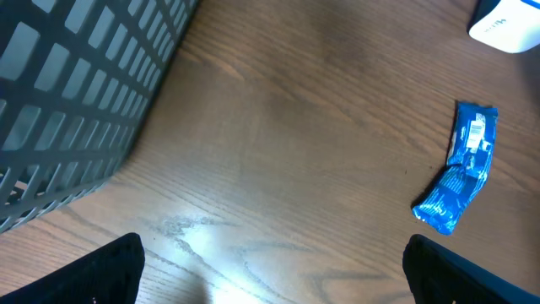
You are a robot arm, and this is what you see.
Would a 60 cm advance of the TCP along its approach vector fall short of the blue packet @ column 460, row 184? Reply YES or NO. NO.
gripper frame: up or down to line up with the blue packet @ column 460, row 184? Down.
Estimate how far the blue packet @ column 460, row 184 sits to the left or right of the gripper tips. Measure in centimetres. 25 cm to the right.
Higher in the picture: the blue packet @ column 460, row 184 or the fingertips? The blue packet @ column 460, row 184.
